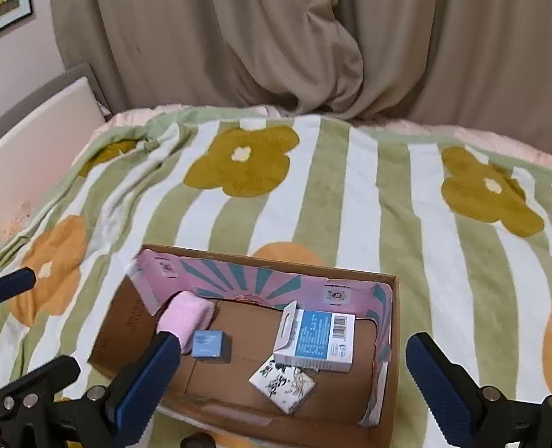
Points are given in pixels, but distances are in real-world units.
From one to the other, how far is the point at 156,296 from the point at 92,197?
39.4 centimetres

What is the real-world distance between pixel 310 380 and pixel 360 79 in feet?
2.230

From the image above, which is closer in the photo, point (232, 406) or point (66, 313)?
point (232, 406)

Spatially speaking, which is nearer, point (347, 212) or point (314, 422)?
point (314, 422)

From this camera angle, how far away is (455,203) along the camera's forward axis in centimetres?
38.9

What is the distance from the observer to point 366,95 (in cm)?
63.3

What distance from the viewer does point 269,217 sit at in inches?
17.35

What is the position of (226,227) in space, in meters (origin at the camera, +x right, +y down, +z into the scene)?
(-0.081, 0.005, 0.439)

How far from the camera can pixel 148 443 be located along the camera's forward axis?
9.05 inches

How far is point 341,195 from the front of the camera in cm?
44.7

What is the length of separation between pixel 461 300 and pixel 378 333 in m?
0.128

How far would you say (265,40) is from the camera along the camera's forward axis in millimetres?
626

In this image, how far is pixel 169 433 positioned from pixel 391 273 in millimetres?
366

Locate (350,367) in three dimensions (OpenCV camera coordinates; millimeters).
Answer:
(84, 160, 264)

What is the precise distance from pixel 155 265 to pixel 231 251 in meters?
0.127

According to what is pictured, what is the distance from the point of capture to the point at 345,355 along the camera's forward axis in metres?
0.246

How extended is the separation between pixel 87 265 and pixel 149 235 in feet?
0.548

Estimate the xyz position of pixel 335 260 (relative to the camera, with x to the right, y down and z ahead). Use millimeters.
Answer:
(85, 51, 376)

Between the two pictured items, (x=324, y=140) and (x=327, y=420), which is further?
(x=324, y=140)

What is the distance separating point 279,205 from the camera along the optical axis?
1.489 ft

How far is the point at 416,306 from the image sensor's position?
11.68 inches
